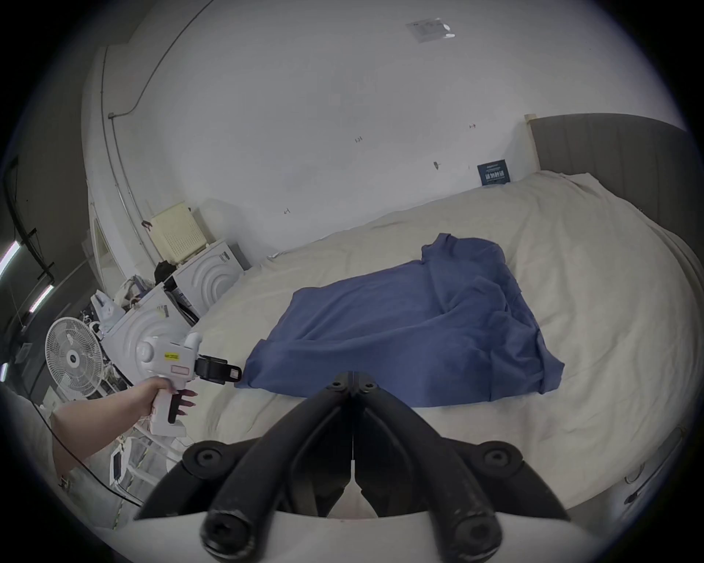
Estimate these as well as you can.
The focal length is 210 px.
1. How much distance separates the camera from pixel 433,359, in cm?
27.3 centimetres
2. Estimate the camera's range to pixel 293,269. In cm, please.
94.4 centimetres
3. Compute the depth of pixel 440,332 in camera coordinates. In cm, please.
29.9 centimetres
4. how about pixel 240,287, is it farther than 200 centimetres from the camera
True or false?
false
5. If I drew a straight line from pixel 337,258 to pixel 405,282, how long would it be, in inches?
15.2 inches
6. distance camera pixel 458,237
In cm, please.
53.8 centimetres
